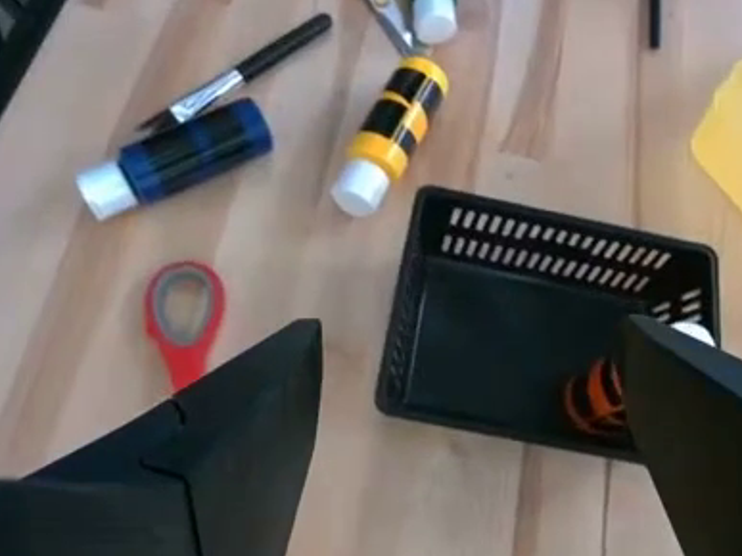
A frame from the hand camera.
Of left or right, which half of the picture contains the part of the black basket at (526, 278)?
right
Which arrow key, right or left, moves a cursor on this image from the red scissors at (185, 344) toward the orange-banded paint bottle at (388, 140)?
right
Someone told to hand over the right one of the red scissors at (185, 344) and the orange-banded paint bottle at (388, 140), as seen in this photo, gives the red scissors at (185, 344). Was that wrong?
yes
